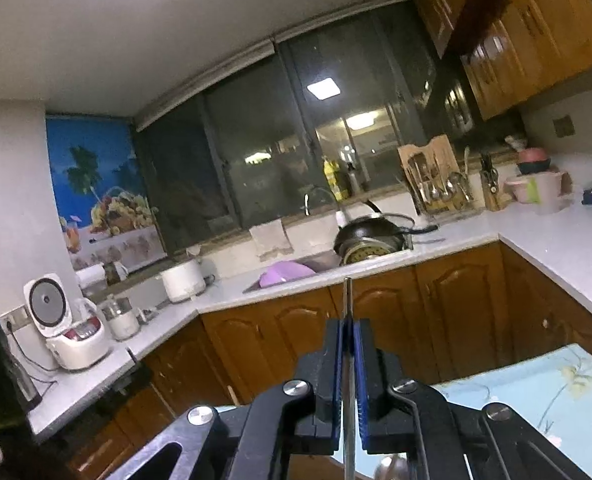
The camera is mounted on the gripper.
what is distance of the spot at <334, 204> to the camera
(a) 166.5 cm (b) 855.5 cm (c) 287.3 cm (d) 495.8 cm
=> (a) 166.5 cm
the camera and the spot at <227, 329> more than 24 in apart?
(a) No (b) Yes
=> (b) Yes
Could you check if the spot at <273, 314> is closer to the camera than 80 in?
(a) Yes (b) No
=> (a) Yes
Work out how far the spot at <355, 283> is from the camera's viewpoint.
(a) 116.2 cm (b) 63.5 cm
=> (a) 116.2 cm
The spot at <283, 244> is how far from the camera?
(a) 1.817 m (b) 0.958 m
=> (a) 1.817 m
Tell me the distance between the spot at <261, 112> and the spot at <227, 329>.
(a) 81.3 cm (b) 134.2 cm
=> (b) 134.2 cm
